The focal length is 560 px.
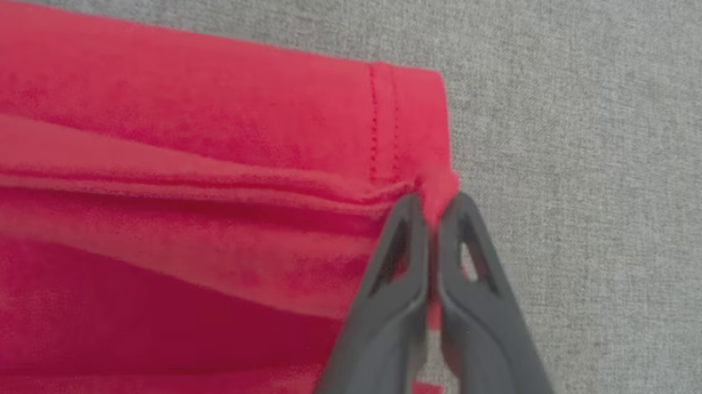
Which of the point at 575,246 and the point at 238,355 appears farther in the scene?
the point at 575,246

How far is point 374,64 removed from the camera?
0.488 ft

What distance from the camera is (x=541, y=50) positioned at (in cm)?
17.3

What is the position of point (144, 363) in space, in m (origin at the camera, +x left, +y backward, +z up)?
(0.044, -0.131, -0.036)

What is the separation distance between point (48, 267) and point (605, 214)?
149 mm

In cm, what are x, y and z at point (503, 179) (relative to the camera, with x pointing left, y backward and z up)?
(-4.5, -16.2, 0.5)

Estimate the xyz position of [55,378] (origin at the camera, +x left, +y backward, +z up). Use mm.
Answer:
(60, -128, -38)

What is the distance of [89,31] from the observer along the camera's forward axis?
0.139 metres

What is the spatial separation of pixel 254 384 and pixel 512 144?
9.7 cm

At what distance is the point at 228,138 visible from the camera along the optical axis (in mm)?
135

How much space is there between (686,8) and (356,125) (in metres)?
0.150

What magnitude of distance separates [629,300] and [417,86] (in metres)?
0.096

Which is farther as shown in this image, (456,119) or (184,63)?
(456,119)

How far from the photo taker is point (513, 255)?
0.522ft

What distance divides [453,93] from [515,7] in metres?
0.039

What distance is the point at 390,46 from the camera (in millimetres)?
160

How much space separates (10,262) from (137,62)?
50 millimetres

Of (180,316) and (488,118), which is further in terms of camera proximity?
(488,118)

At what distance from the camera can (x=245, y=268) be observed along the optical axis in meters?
0.125

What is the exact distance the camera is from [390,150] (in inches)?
5.51

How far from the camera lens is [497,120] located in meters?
0.164
